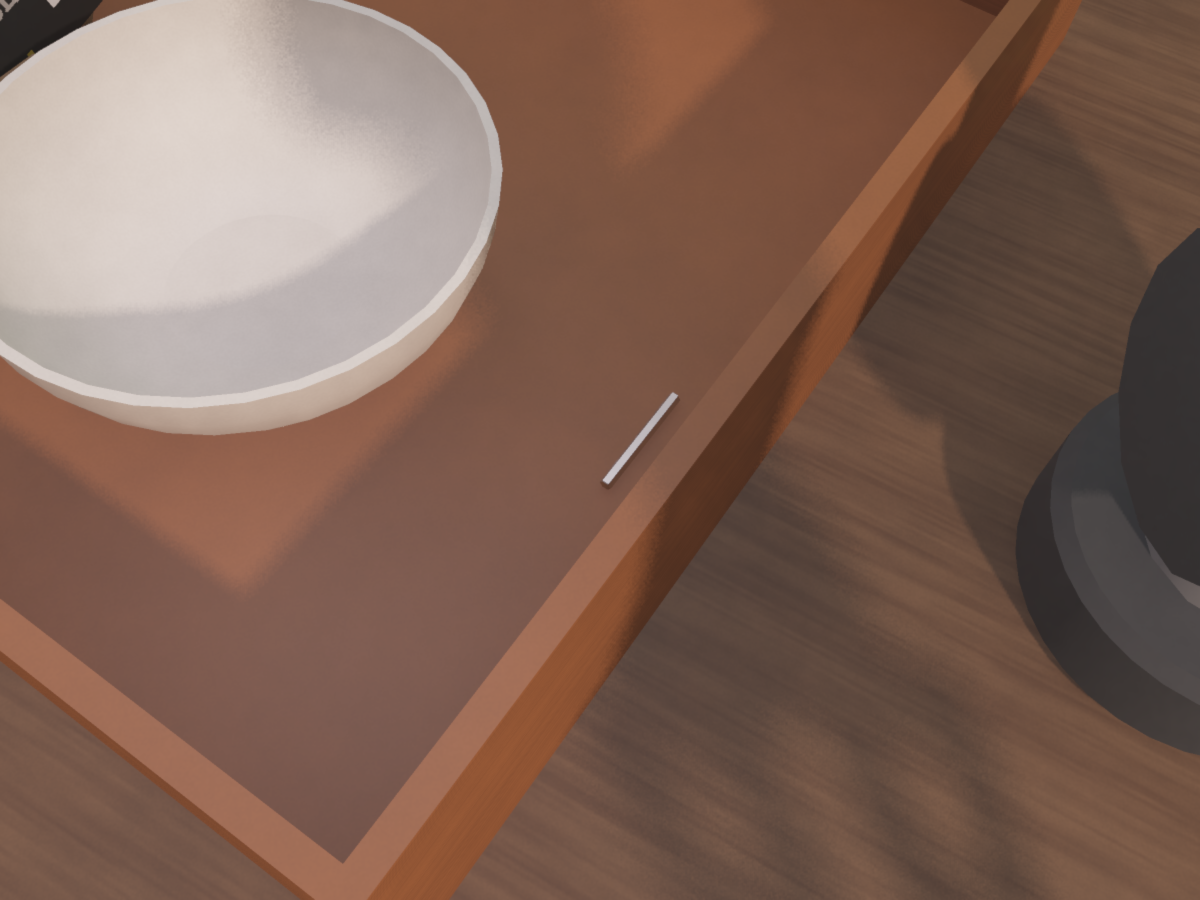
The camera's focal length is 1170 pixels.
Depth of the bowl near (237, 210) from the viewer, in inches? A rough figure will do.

15

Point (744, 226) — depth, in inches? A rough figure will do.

15

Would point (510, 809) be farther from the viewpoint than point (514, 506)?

No

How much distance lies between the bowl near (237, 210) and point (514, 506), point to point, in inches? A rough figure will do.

6

